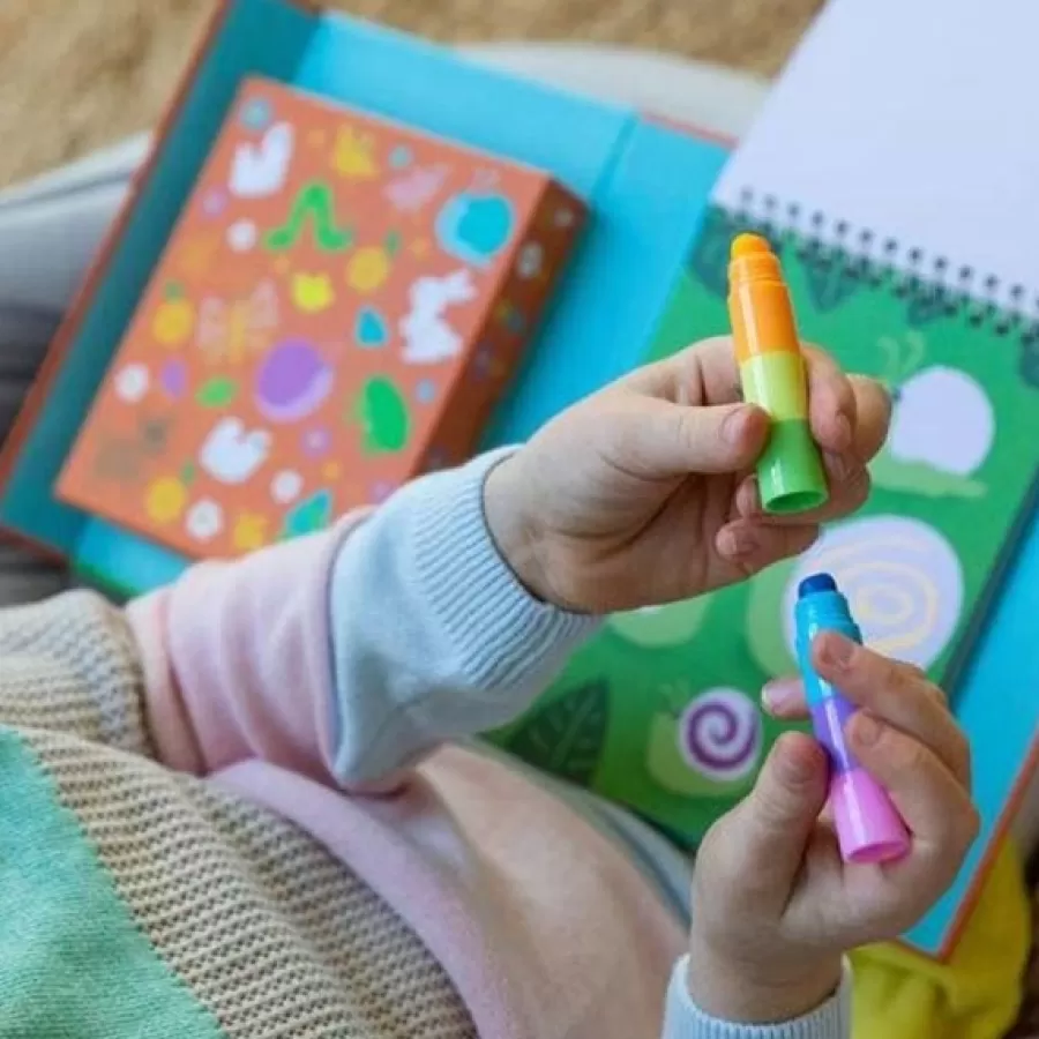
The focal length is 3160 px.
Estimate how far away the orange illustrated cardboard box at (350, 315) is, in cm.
128.8
